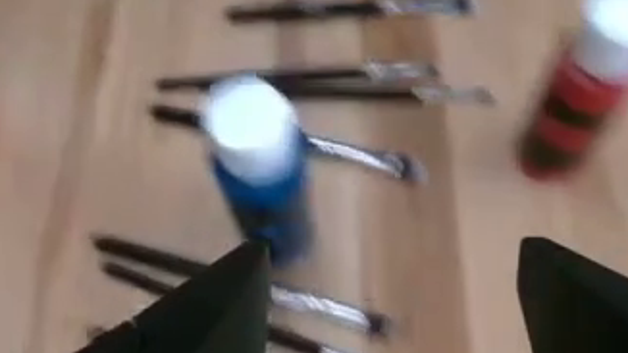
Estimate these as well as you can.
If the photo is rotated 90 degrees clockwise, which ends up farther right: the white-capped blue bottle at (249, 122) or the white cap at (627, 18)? the white cap
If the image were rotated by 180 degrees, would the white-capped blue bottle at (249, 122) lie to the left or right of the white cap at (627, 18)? right
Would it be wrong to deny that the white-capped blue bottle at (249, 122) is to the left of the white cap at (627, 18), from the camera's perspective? yes
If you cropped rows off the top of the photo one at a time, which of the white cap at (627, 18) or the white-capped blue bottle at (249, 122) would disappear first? the white cap
